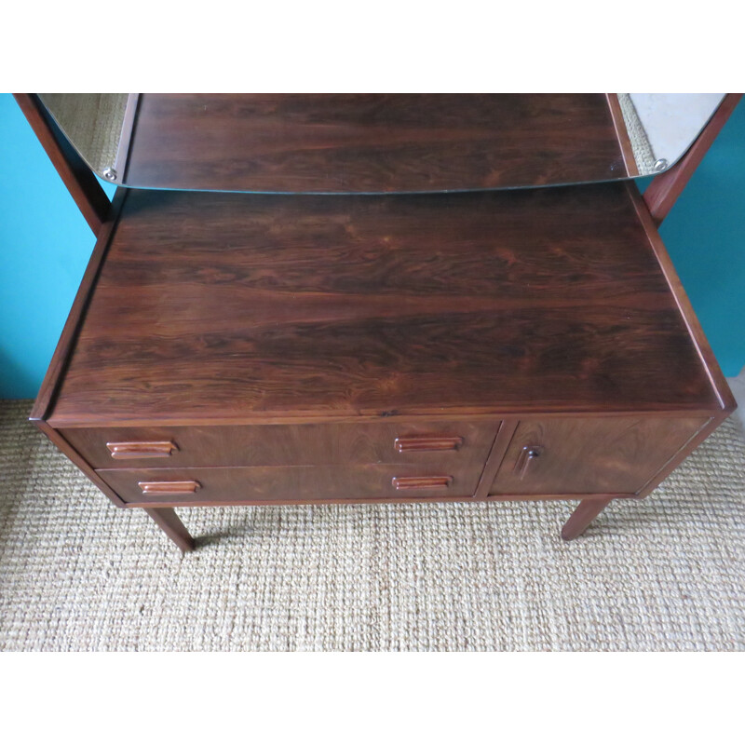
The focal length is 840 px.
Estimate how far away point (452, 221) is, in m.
1.129
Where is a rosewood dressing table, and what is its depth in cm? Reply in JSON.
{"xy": [374, 306], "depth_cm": 106.2}
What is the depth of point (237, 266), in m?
1.093
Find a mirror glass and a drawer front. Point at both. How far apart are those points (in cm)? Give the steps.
Mirror glass: at (379, 140), depth ≈ 112.6 cm
Drawer front: at (284, 444), depth ≈ 105.8 cm
Offset across the image ≈ 41.8 cm
Depth offset = 112.6 - 105.8 = 6.8 cm
Straight-line distance = sqrt(offset across the image^2 + depth offset^2) = sqrt(41.8^2 + 6.8^2) = 42.3 cm
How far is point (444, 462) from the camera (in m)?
1.111
